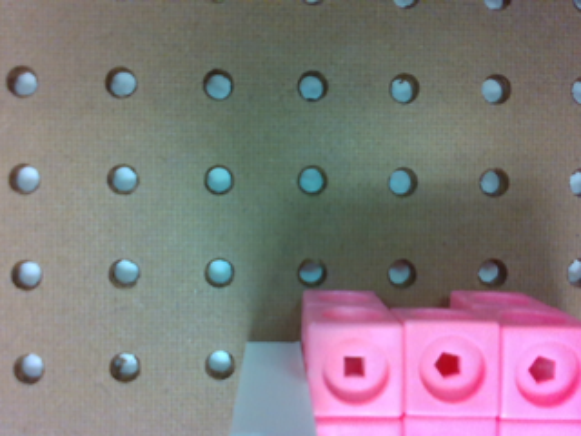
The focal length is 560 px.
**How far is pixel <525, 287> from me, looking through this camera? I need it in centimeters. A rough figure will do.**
Around 16 cm.

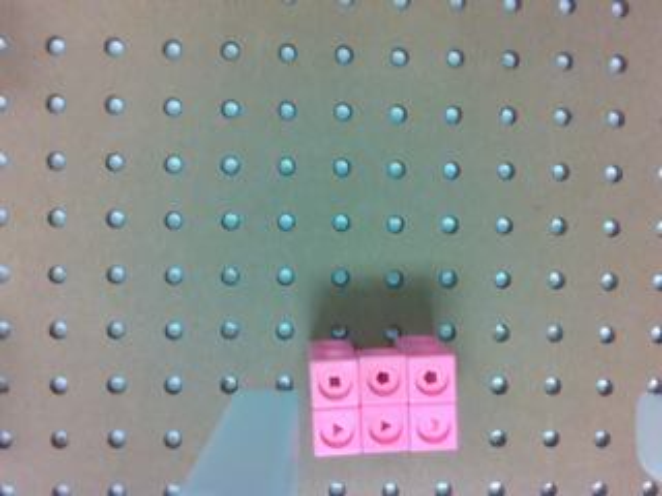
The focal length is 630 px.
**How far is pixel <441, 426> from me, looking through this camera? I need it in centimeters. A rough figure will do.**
Around 26 cm.

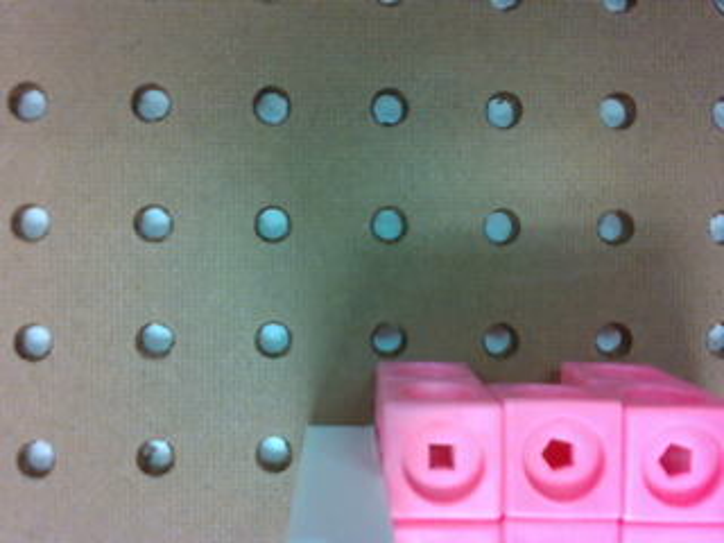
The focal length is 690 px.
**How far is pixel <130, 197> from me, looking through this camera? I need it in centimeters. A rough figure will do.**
Around 15 cm.

